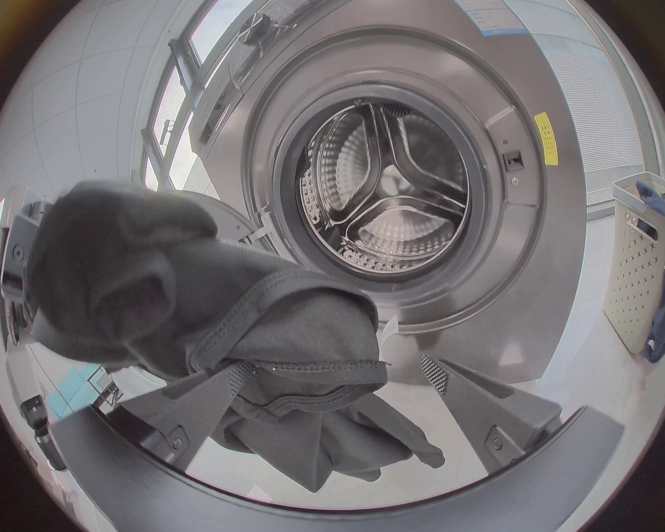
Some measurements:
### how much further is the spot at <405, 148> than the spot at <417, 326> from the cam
Around 9.1 cm, I think.

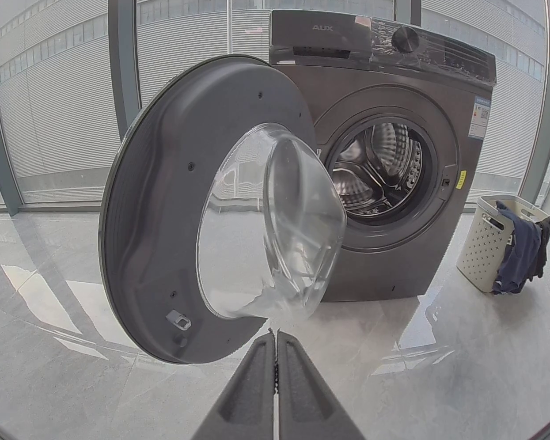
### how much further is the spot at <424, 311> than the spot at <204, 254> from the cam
Around 49.2 cm, I think.

